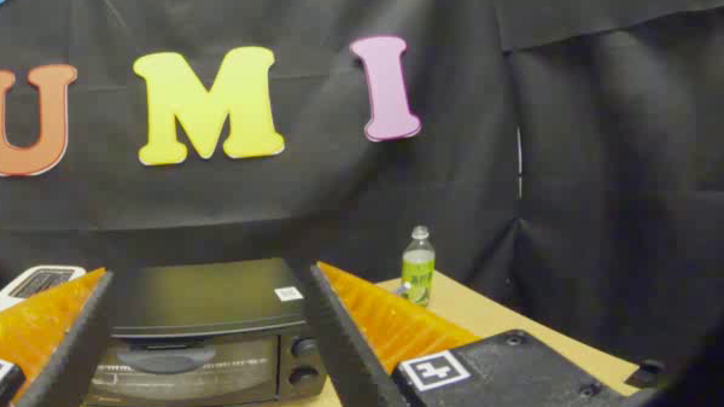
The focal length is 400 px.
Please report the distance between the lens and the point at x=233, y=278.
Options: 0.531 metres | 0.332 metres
0.531 metres

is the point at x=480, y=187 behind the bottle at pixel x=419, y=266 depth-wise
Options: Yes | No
Yes

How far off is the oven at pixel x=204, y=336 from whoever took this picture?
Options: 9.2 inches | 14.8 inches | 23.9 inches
14.8 inches

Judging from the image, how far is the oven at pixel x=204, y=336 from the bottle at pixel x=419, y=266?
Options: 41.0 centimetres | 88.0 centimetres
41.0 centimetres

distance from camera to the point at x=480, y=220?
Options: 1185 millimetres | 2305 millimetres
1185 millimetres

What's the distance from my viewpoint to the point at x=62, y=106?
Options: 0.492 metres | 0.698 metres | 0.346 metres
0.698 metres

